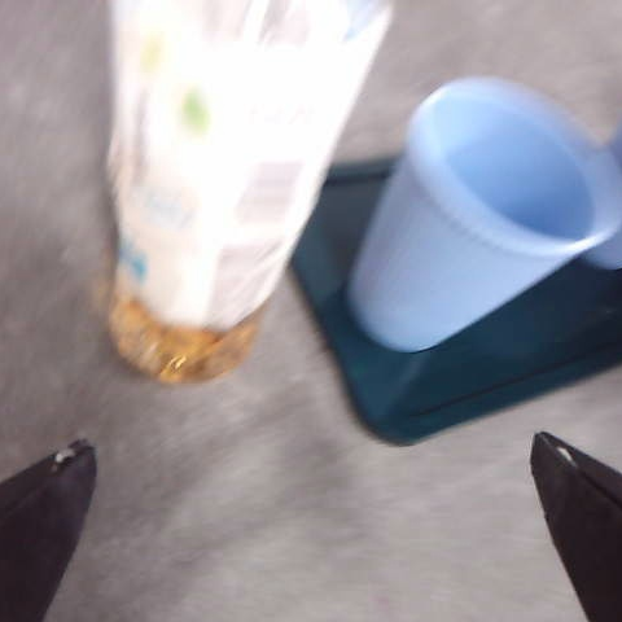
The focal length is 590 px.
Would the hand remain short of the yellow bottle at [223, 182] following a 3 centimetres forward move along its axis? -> Yes
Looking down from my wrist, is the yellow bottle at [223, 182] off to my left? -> Yes
